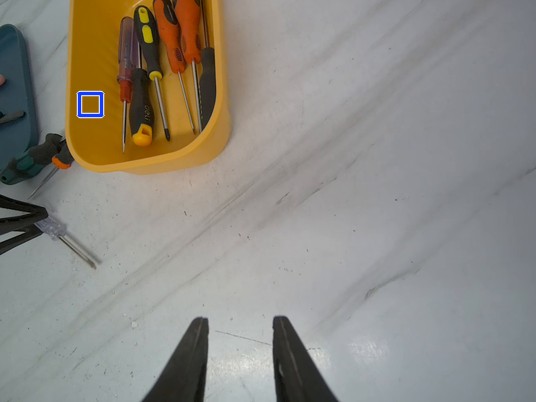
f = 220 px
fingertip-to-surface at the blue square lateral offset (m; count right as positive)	-0.17
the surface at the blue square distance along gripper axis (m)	0.20
